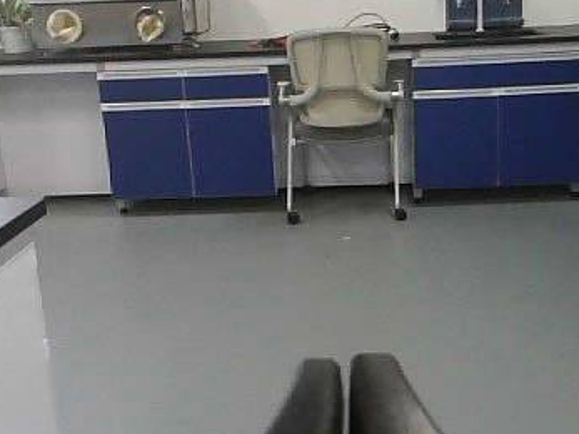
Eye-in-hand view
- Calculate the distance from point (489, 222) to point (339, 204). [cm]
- 79.0 cm
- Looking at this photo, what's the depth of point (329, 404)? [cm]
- 9.9 cm
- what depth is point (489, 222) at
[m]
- 3.589 m
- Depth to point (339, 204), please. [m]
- 4.044 m
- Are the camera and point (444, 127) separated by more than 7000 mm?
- no
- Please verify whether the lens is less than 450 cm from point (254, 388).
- yes
